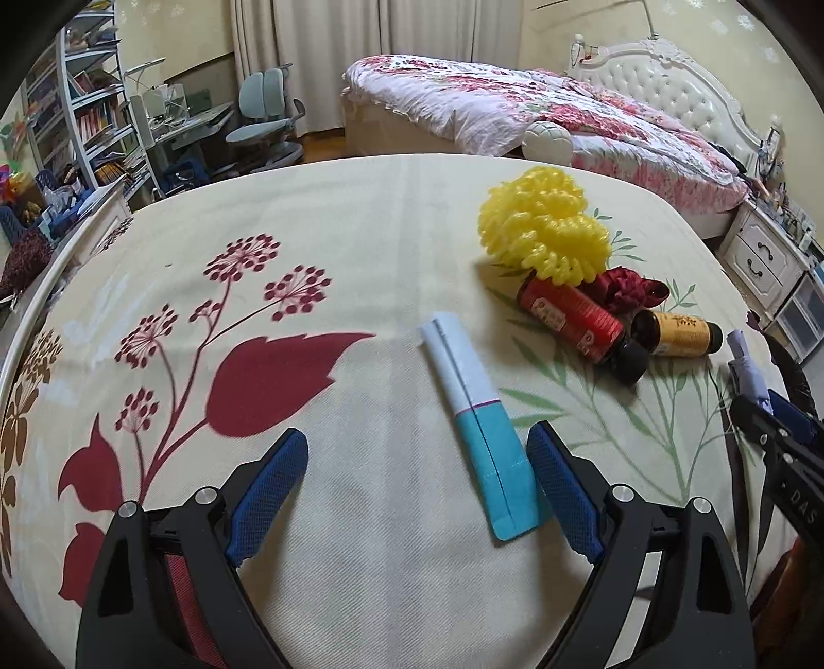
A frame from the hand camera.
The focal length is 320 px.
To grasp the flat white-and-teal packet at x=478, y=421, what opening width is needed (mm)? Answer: 20 mm
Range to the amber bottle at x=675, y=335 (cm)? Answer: 12.1 cm
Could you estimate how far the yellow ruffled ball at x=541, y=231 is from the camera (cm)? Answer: 11.6 cm
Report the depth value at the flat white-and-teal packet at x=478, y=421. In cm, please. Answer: 11.2 cm
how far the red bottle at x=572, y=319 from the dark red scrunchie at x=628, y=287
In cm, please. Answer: 4.8 cm
